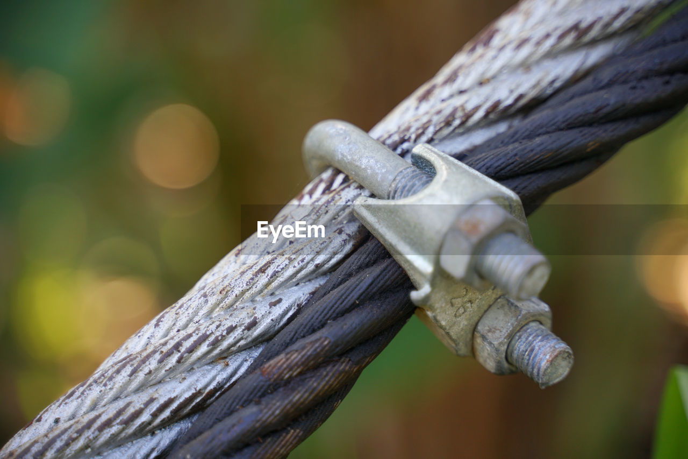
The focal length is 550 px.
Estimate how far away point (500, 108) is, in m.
0.145
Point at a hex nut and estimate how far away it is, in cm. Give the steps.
Location: (475, 238)
Edge pixels: (447, 272), (502, 207)
Size in pixels = √((502 - 447)² + (272 - 207)²) = 85 px
Actual size ≈ 1.6 cm
Distance from the camera = focal length · actual size / size in pixels = 550 · 1.6 / 85 = 10.4 cm
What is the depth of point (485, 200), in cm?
10.3
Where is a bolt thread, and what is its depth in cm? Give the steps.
Location: (513, 265)
Edge pixels: (482, 248), (544, 284)
Size in pixels = √((544 - 482)² + (284 - 248)²) = 72 px
Actual size ≈ 1.3 cm
Distance from the camera = focal length · actual size / size in pixels = 550 · 1.3 / 72 = 9.9 cm
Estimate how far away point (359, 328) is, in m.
0.118
